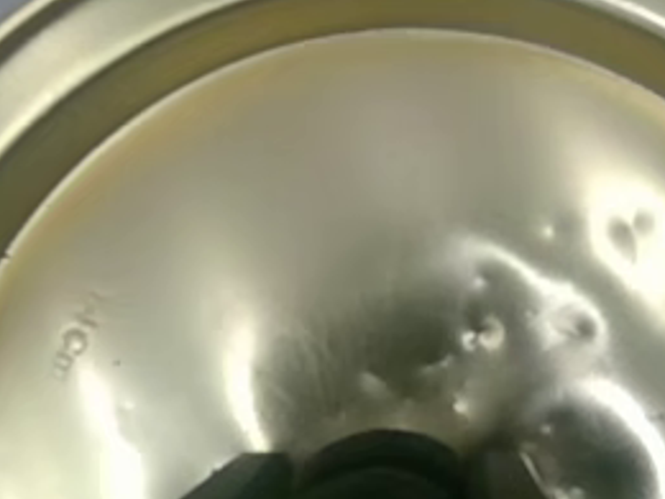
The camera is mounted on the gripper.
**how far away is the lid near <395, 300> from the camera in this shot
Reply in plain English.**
The estimated depth of the lid near <395, 300> from the camera is 13.9 centimeters.

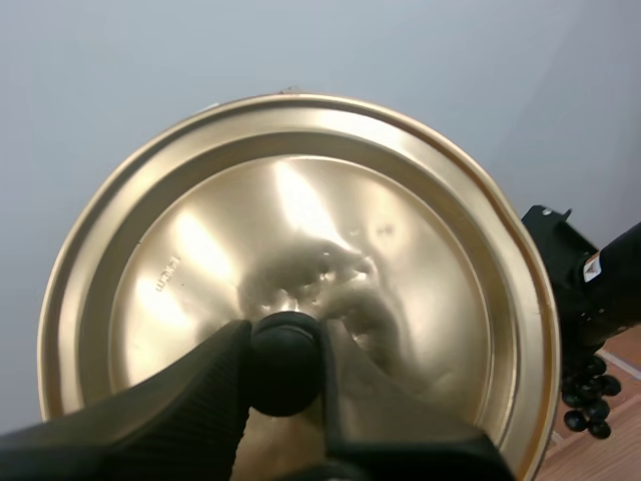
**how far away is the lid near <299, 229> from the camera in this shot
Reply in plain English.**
The estimated depth of the lid near <299, 229> from the camera is 14.1 centimeters.

